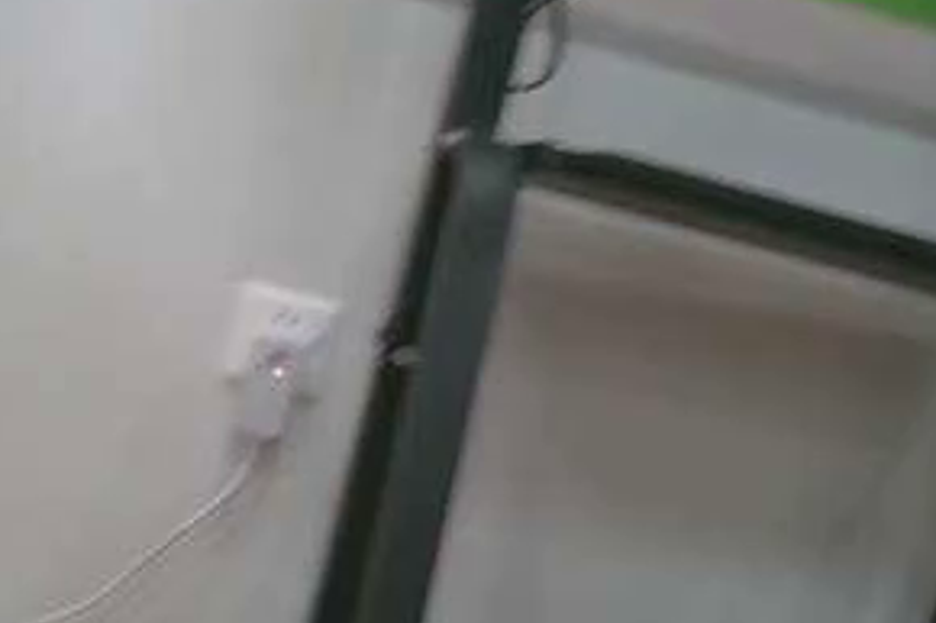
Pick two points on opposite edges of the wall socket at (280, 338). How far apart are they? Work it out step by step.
Actual span ≈ 8.8 cm
Edges: (231, 326), (332, 351)
Apparent span = √((332 - 231)² + (351 - 326)²) = 104 px
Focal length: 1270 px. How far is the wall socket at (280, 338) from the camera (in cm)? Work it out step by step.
Depth = focal length · actual span / apparent span = 1270 · 8.8 / 104 = 107.5 cm
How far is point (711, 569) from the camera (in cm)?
115.3
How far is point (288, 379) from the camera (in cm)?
105.2
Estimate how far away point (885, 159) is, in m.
1.09
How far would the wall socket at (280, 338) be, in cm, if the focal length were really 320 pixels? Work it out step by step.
Depth = focal length · actual span / apparent span = 320 · 8.8 / 104 = 27.1 cm
